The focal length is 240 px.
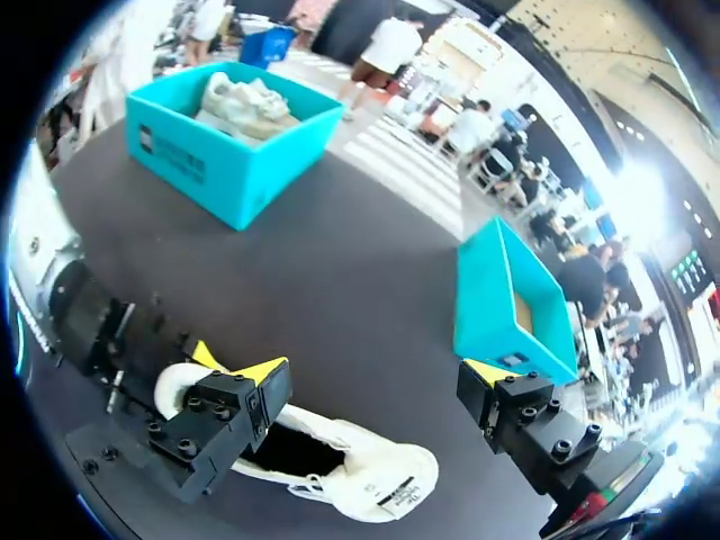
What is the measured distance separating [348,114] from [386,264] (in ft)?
10.31

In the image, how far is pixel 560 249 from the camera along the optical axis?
3755 mm

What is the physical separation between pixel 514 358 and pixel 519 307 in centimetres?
31.5

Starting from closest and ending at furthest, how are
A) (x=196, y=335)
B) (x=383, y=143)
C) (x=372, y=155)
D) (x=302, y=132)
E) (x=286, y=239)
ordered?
1. (x=196, y=335)
2. (x=302, y=132)
3. (x=286, y=239)
4. (x=372, y=155)
5. (x=383, y=143)

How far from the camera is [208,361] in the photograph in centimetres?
18.0

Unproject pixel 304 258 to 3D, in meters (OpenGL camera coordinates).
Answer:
(-0.109, 0.028, -0.348)

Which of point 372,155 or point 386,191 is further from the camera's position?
point 372,155

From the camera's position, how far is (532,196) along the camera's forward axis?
371.1cm

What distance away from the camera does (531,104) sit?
3.44 m

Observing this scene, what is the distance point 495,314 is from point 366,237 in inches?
10.54

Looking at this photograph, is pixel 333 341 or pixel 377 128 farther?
pixel 377 128

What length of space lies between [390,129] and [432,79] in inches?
53.76

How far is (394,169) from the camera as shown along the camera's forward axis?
236.1cm

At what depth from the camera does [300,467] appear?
0.20 meters

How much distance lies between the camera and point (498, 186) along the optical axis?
12.462 feet

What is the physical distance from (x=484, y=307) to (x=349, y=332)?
0.794 feet

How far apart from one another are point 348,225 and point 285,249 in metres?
0.14

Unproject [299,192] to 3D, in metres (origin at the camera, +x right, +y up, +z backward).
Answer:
(-0.141, 0.156, -0.406)

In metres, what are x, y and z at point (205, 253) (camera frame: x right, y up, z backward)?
(-0.236, 0.032, -0.265)

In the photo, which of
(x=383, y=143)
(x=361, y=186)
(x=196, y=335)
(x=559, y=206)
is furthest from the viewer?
(x=559, y=206)

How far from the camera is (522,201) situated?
3.80m

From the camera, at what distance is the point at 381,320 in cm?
36.7
